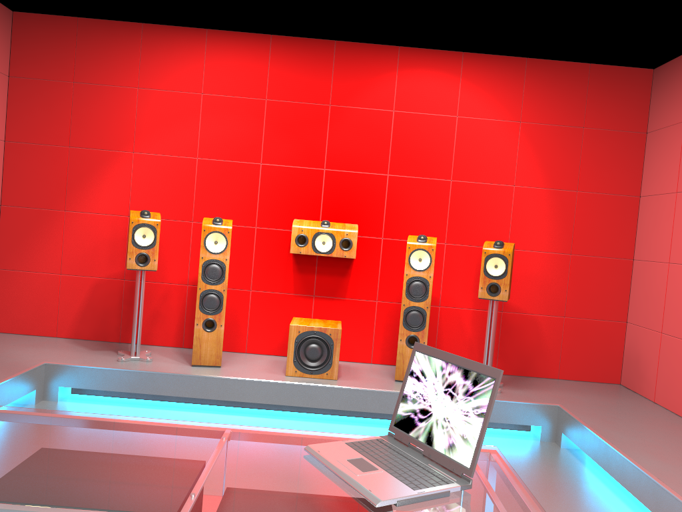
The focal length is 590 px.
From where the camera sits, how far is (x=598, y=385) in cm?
462

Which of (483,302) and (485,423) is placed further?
(483,302)

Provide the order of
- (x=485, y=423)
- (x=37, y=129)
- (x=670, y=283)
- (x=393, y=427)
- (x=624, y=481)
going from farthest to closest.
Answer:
(x=37, y=129)
(x=670, y=283)
(x=624, y=481)
(x=393, y=427)
(x=485, y=423)

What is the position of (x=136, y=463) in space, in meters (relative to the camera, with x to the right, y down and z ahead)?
(-0.48, 0.49, 1.38)

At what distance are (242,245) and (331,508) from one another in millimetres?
3539

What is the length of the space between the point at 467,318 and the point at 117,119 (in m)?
3.15

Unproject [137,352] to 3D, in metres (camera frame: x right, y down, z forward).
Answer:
(-1.44, 0.68, 4.17)

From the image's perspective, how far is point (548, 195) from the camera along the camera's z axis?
4655 mm

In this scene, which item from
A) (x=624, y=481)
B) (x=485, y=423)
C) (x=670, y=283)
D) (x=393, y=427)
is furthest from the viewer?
(x=670, y=283)

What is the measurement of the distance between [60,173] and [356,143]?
232 centimetres

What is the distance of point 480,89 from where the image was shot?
182 inches

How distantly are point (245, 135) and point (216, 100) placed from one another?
35 cm

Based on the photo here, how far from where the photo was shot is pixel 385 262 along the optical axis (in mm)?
4662

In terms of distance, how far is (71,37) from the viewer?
457cm

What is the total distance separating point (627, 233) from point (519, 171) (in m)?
0.99

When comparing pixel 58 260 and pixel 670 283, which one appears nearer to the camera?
pixel 670 283

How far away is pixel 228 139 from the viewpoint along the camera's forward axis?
15.1ft

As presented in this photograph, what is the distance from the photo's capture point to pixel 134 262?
4.08 m

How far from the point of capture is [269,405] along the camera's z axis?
410 cm

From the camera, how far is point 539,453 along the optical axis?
3704 millimetres

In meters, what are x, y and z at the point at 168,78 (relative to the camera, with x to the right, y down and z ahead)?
(-1.34, -1.38, 4.59)

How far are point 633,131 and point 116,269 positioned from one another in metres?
4.20

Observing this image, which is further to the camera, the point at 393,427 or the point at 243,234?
the point at 243,234
